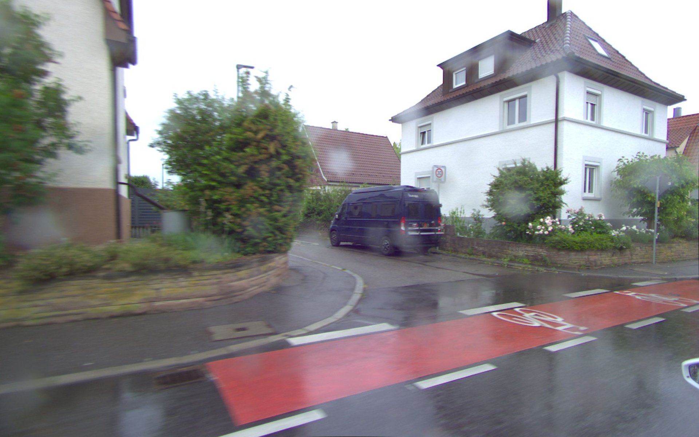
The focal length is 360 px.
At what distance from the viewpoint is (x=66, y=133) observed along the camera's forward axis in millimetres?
5186

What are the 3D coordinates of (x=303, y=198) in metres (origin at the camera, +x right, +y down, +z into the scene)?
(-1.03, -0.46, 7.54)

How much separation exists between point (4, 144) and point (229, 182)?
3.19 m

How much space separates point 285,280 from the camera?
708 cm

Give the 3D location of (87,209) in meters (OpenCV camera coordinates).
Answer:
(-4.80, -0.21, 6.52)

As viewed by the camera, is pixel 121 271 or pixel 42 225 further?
pixel 42 225

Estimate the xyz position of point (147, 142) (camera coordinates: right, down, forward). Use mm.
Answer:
(-4188, -1554, 7339)

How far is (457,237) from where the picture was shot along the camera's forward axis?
46.5 feet

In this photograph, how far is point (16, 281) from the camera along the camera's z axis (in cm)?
425

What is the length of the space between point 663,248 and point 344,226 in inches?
495

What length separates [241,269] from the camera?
588 centimetres

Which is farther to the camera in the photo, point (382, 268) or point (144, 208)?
point (144, 208)

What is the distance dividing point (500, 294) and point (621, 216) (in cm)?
811

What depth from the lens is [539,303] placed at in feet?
39.0

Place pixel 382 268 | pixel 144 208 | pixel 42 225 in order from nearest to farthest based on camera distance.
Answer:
pixel 42 225, pixel 382 268, pixel 144 208

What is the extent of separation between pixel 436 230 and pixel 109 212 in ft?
35.3

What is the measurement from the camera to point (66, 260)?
451 cm

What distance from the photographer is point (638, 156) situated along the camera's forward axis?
1435 cm

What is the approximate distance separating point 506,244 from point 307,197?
8.16 metres

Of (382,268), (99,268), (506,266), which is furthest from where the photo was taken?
(506,266)

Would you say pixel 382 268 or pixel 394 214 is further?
pixel 394 214

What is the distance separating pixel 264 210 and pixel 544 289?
955 centimetres

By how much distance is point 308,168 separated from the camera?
7.48 metres
